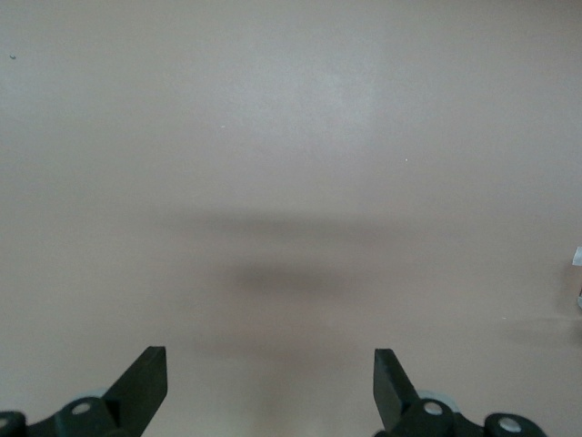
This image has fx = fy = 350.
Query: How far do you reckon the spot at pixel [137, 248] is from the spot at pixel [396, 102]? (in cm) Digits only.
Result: 44.8
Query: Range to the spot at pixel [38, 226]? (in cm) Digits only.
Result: 54.8
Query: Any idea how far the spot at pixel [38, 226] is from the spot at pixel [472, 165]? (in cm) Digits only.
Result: 67.1
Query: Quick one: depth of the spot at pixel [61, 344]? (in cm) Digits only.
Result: 59.0
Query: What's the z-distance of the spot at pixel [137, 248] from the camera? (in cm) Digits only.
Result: 55.3
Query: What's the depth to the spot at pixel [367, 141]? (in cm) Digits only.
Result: 51.3
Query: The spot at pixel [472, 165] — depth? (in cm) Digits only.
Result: 51.8
